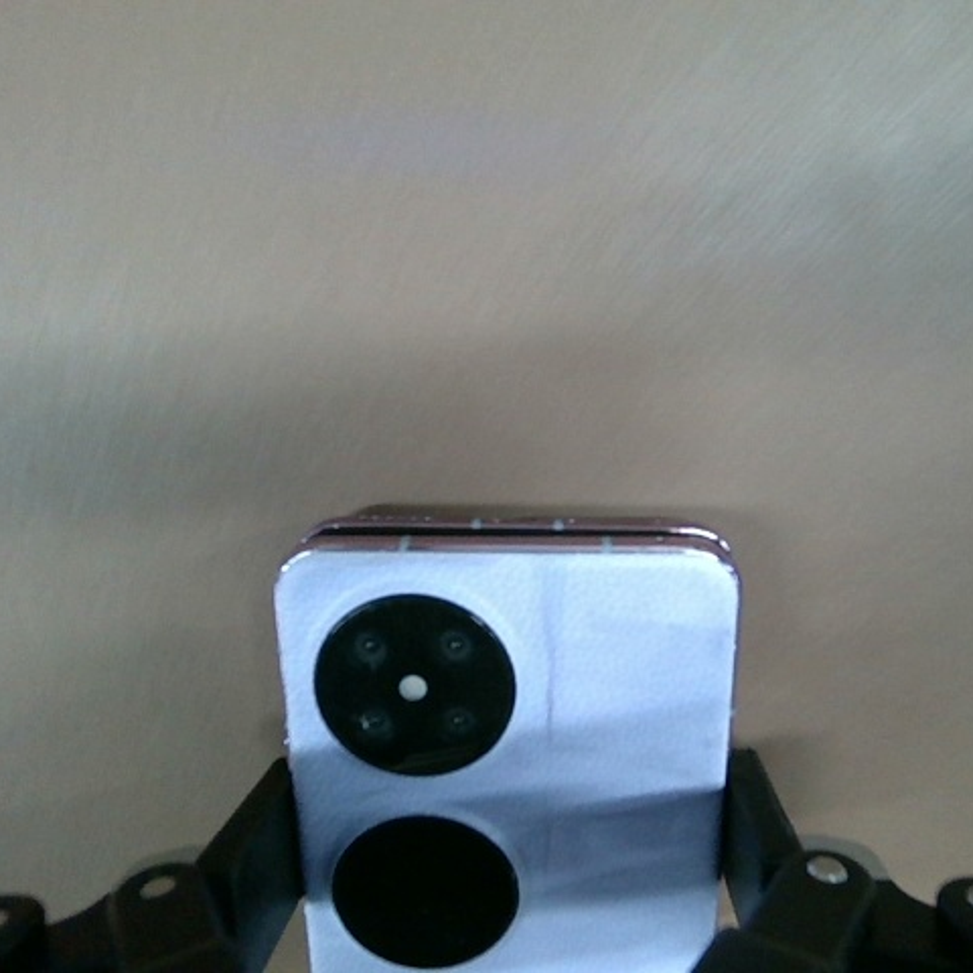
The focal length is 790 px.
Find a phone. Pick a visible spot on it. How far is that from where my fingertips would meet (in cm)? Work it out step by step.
Where the fingertips would meet: at (516, 775), depth ≈ 16.4 cm
Phone: at (511, 700), depth ≈ 12.3 cm
Forward = object depth - fingertip depth = 12.3 - 16.4 = -4.1 cm
Right of the fingertips ≈ 0.2 cm
Down from the fingertips ≈ -2.7 cm
Total distance = √(forward² + right² + down²) = √((-4.1)² + 0.2² + (-2.7)²) = 4.9 cm
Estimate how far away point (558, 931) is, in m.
0.135
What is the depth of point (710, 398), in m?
0.135
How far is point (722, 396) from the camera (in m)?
0.135
